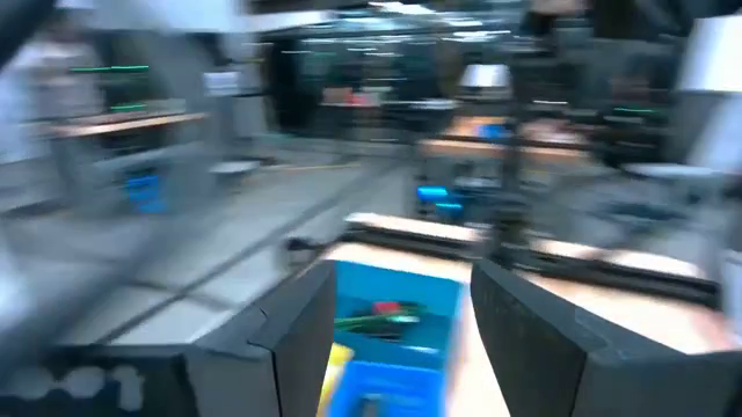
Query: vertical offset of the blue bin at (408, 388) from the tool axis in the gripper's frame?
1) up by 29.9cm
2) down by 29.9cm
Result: 2
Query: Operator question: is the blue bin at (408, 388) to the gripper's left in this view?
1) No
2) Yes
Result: 1
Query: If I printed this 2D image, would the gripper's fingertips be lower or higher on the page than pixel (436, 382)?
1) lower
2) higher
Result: 2
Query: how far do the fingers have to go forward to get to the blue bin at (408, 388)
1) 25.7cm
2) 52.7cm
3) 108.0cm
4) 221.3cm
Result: 1
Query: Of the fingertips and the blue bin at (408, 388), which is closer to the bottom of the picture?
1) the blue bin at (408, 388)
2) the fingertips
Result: 1
